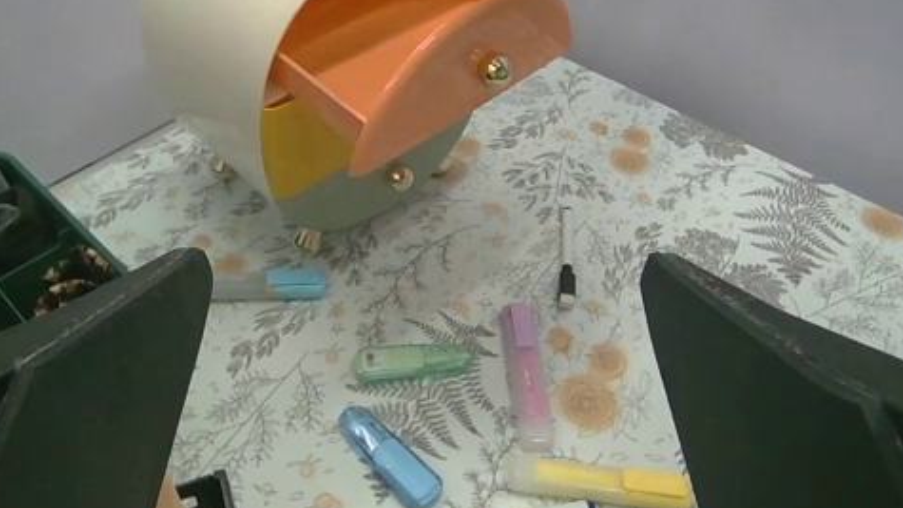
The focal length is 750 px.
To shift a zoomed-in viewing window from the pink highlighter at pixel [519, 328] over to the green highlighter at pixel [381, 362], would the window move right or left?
left
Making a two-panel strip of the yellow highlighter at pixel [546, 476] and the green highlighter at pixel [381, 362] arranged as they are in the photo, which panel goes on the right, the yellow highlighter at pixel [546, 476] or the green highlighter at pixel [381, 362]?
the yellow highlighter
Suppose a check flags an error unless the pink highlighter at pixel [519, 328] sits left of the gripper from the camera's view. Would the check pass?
no
